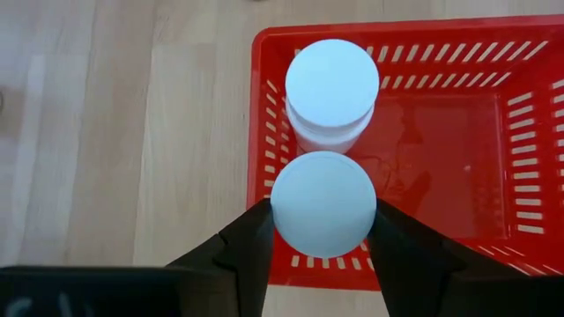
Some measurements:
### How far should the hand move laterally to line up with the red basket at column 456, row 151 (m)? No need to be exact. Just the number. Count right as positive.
0.09

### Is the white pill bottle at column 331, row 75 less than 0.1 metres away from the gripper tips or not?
yes

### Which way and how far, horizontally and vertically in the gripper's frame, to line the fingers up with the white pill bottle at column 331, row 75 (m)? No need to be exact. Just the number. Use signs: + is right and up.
[0.01, 0.05]

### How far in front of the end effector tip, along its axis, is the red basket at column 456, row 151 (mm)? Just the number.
59

